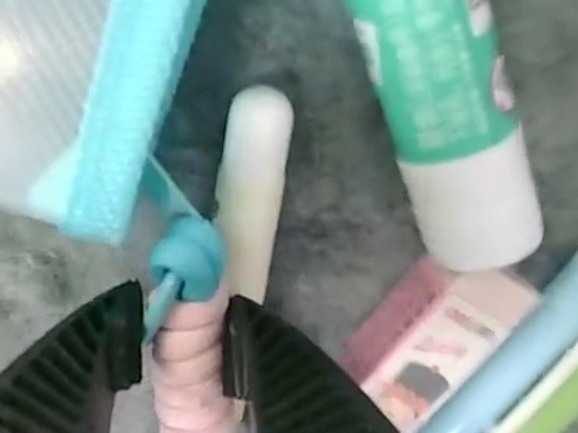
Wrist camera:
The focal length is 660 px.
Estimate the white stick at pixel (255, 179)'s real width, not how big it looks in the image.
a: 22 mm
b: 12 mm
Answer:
b
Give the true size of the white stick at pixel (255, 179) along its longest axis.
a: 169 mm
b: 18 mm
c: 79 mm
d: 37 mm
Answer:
d
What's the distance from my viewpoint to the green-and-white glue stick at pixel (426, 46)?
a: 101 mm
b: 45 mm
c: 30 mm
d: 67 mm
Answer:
a
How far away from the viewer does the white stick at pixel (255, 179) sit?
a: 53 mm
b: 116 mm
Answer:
b
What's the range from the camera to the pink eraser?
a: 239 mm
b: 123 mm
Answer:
b
